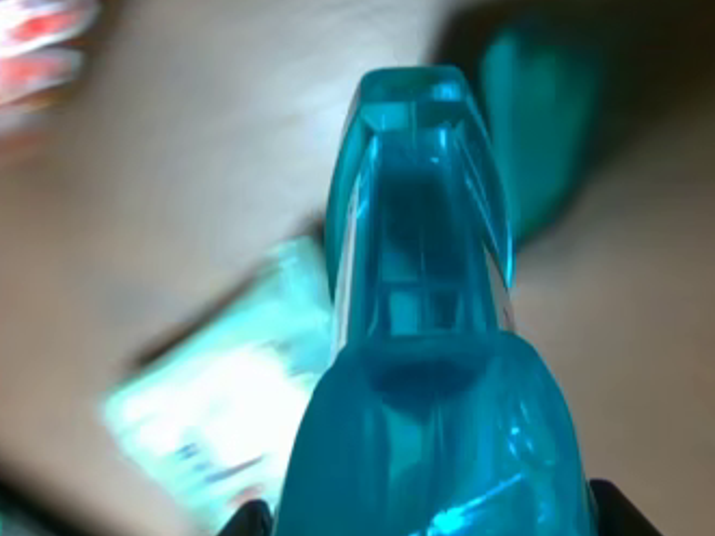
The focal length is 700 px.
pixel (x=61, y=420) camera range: 35.8 centimeters
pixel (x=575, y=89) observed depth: 16.9 centimeters
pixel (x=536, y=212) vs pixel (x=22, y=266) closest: pixel (x=536, y=212)
